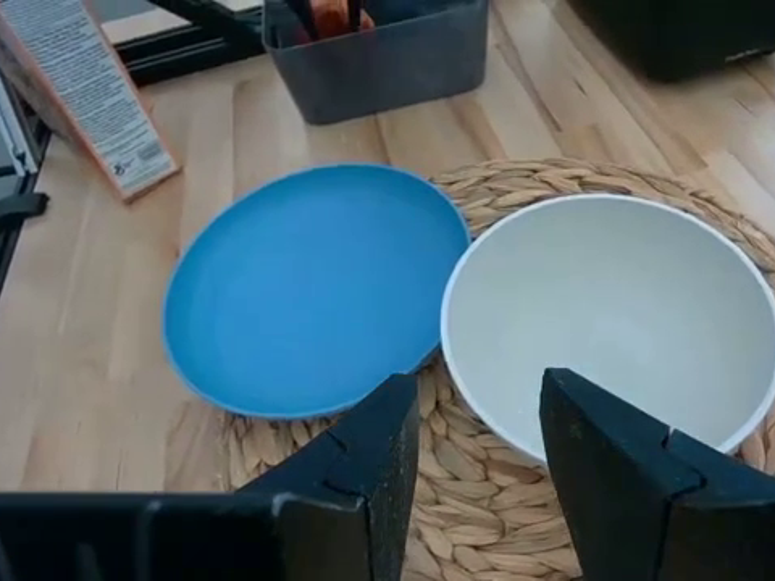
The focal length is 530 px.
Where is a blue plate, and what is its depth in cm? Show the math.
Position in the image: (302, 304)
Endpoints: (178, 369), (458, 211)
Size in the image = sqrt((458 - 178)^2 + (369 - 211)^2) = 322 px
Actual size: about 19.4 cm
Distance from the camera = focal length * actual size / size in the image = 530 * 19.4 / 322 = 31.9 cm
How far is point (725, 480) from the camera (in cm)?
6.1
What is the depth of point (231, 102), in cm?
53.3
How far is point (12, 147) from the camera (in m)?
0.500
